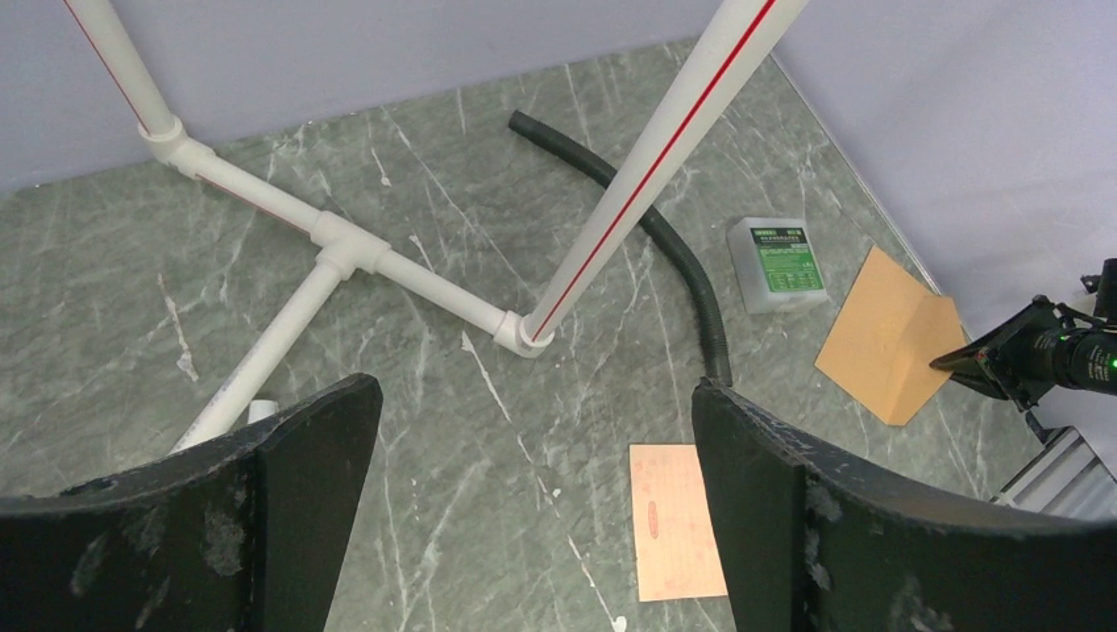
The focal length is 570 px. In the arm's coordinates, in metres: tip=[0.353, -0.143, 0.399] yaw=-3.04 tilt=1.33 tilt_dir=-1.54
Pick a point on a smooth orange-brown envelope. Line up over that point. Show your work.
Smooth orange-brown envelope: at (676, 549)
Spot straight below the gripper: (429, 519)
Error right in the picture ≈ 0.230 m
Error up in the picture ≈ -0.018 m
Picture right, in the arm's axes = (cos(yaw), sin(yaw)) = (cos(-3.04), sin(-3.04)) = (-0.995, -0.101)
Picture up, in the arm's axes = (-sin(yaw), cos(yaw)) = (0.101, -0.995)
Move = error right × picture right + error up × picture up = 0.230 × (-0.995, -0.101) + (-0.018) × (0.101, -0.995) = (-0.231, -0.005) m
Target = tip + move = (0.353, -0.143) + (-0.231, -0.005) = (0.122, -0.148) m
Length of the move = √((-0.231)² + (-0.005)²) = 0.231 m
Lined up before moving (within 0.02 m)? 0.231 ≥ 0.02, so no
